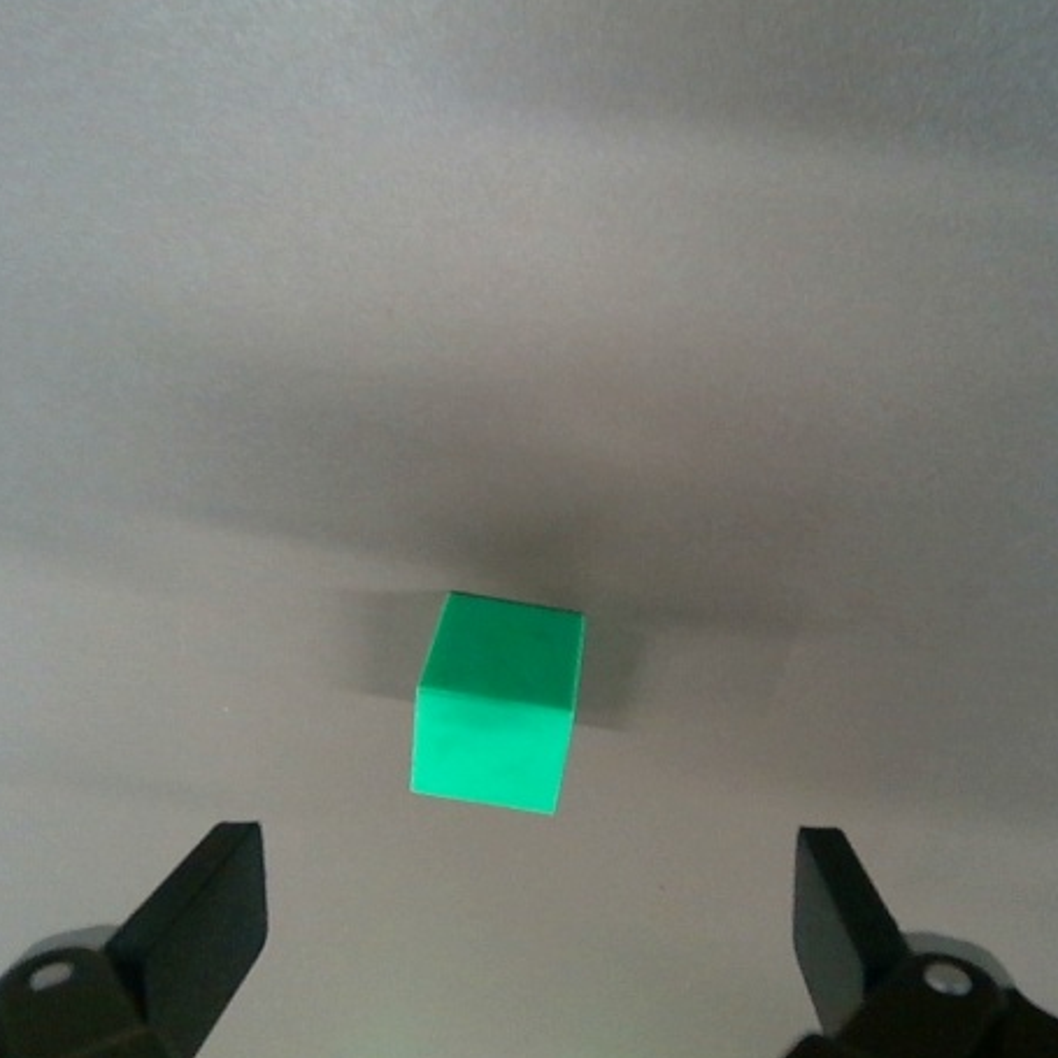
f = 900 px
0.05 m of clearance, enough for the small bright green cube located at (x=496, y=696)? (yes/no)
yes

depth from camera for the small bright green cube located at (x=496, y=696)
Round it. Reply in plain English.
The z-distance from the camera to the small bright green cube located at (x=496, y=696) is 0.20 m.

